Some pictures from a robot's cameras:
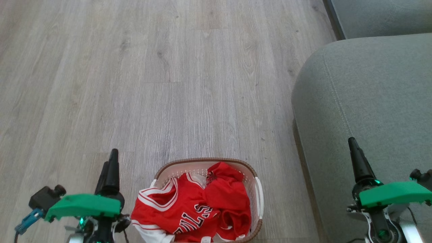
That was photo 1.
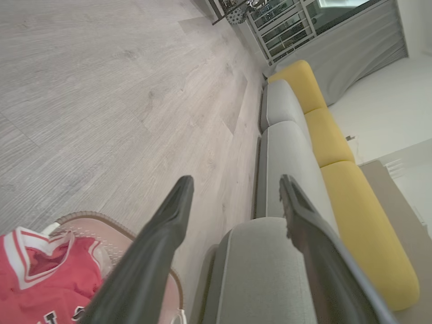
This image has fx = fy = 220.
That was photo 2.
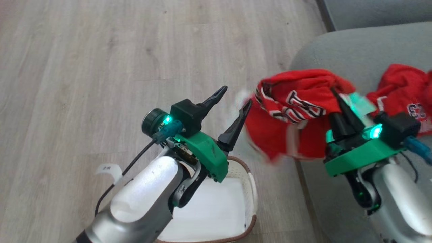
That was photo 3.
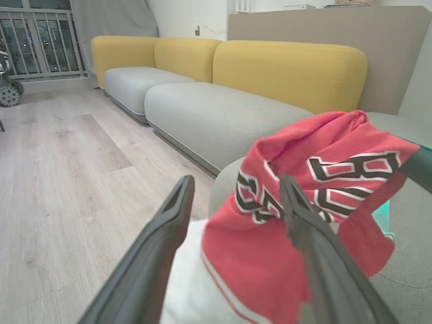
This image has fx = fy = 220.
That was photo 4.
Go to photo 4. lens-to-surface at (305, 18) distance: 1.4 metres.
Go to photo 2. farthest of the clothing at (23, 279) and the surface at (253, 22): The surface at (253, 22).
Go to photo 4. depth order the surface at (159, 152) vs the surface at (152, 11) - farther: The surface at (152, 11).
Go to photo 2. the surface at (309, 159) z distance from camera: 1.5 metres.
